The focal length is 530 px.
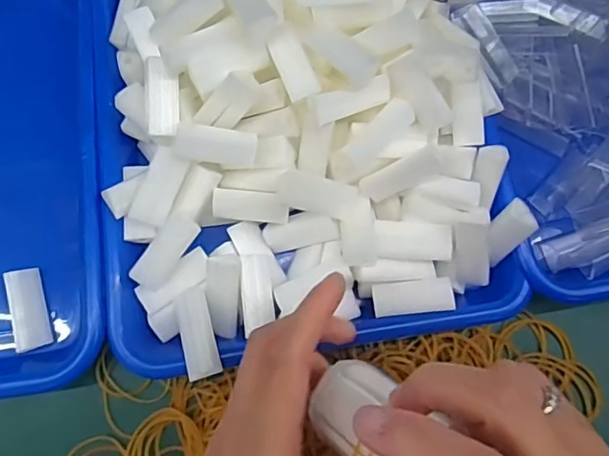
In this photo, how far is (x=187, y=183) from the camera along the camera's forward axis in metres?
0.30

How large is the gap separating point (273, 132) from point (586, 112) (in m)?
0.21

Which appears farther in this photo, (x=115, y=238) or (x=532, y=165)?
(x=532, y=165)

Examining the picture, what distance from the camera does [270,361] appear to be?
0.23 metres

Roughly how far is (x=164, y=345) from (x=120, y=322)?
0.03m

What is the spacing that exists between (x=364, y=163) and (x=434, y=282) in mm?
81

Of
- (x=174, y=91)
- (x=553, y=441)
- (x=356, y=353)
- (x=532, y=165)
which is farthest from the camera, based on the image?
(x=532, y=165)

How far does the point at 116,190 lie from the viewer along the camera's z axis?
0.30 meters

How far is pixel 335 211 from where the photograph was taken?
0.31 meters

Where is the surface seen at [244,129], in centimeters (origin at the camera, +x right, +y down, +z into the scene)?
(-3.5, -5.8, 30.2)

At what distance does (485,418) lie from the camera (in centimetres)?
19.0

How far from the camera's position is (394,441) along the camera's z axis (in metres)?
0.18

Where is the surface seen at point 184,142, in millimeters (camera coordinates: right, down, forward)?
(-67, -48, 290)

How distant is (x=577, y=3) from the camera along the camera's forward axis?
32.9 cm

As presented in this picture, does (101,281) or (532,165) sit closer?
(101,281)

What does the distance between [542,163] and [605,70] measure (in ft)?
0.23

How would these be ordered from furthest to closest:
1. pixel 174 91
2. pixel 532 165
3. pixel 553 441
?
pixel 532 165, pixel 174 91, pixel 553 441

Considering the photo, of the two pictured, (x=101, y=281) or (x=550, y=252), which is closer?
(x=101, y=281)

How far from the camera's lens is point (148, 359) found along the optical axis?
0.31 metres

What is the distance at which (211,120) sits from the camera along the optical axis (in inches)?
11.89

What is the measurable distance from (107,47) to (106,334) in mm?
179

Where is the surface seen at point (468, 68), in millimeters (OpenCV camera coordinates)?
(87, -85, 275)

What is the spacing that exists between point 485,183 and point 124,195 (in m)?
0.21
